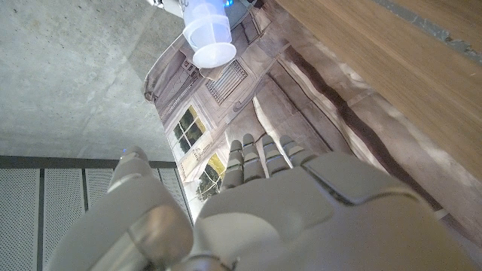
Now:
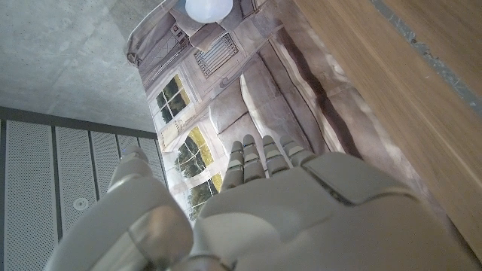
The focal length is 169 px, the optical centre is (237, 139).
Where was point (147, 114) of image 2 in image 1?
[165, 145]
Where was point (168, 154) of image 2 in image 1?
[189, 184]
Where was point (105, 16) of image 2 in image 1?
[124, 64]
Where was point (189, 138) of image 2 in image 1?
[209, 166]
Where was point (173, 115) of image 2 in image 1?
[191, 144]
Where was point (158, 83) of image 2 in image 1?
[174, 115]
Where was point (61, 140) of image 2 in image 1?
[90, 180]
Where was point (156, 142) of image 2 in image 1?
[176, 172]
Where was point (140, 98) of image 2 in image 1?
[158, 132]
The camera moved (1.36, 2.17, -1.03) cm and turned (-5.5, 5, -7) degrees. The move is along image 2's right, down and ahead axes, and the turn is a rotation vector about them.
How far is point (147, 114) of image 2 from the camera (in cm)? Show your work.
Match in image 1: (165, 145)
Lens distortion: small
Without the rotation = (165, 145) rotated by (5.5, -5, 7) degrees = (147, 119)
Disparity in y = 119 − 114 = 5 px, too small to triangulate
Depth ≈ 162.0 cm
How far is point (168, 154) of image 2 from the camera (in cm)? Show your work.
Match in image 1: (189, 184)
Lens distortion: small
Without the rotation = (189, 184) rotated by (5.5, -5, 7) degrees = (169, 161)
Disparity in y = 161 − 154 = 7 px, too small to triangulate
Depth ≈ 81.9 cm
